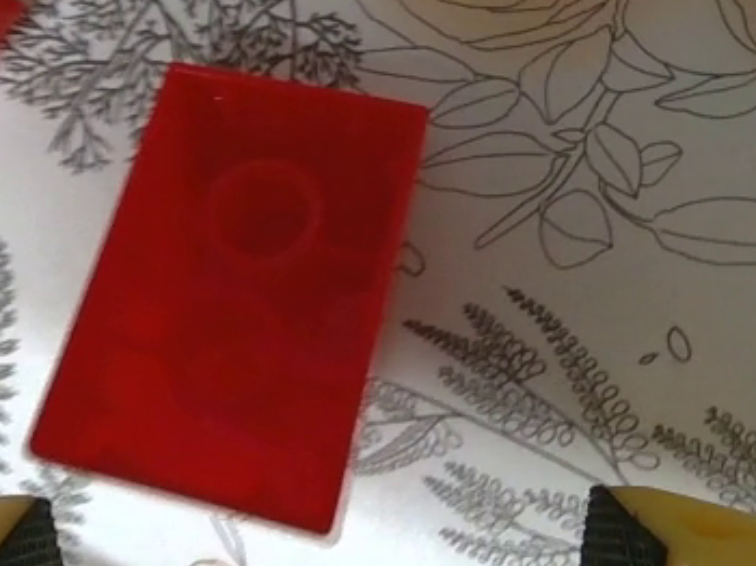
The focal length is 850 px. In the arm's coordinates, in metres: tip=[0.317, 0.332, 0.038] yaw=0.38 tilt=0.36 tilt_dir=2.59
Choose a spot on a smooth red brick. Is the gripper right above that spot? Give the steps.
Smooth red brick: pixel (240, 286)
Going straight down, the gripper lands at: (354, 446)
Offset right in the image ≈ -0.009 m
Offset up in the image ≈ 0.027 m
Image right, in the arm's axes = (cos(yaw), sin(yaw)) = (cos(0.38), sin(0.38)) = (0.929, 0.371)
Image up, in the arm's axes = (-sin(yaw), cos(yaw)) = (-0.371, 0.929)
Move = offset right × image right + offset up × image up = -0.009 × (0.929, 0.371) + 0.027 × (-0.371, 0.929) = (-0.018, 0.022) m
Target = tip + move = (0.317, 0.332) + (-0.018, 0.022) = (0.299, 0.354) m
Length of the move = √((-0.018)² + 0.022²) = 0.028 m
Lined up (within 0.02 m)? 0.028 ≥ 0.02, so no
